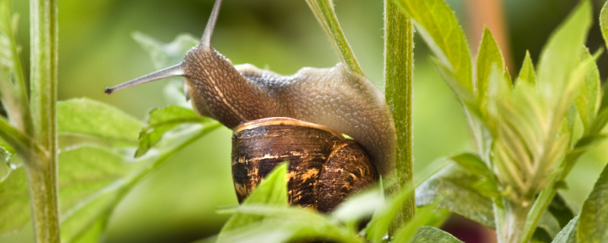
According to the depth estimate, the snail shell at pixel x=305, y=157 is 13.4cm from the camera.
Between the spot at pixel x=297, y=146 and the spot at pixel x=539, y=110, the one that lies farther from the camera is the spot at pixel x=297, y=146.
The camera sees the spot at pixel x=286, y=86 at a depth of 16.5cm.
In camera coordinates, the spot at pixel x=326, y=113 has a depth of 16.0cm.
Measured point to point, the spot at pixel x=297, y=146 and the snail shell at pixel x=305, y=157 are 0.3cm apart.
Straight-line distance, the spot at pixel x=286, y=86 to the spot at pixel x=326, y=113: 1.3cm.
